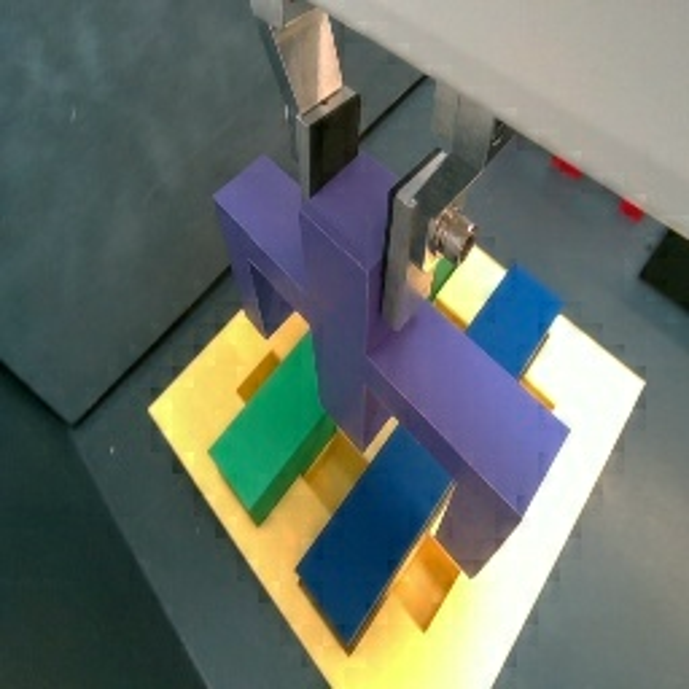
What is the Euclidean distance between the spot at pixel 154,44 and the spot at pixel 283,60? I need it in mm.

Roughly 283 mm

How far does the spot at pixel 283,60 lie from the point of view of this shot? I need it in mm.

Roughly 119 mm

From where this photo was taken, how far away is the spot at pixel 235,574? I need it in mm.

Roughly 286 mm

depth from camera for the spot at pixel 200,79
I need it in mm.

Roughly 356 mm

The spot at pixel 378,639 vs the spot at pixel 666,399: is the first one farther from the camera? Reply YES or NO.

NO

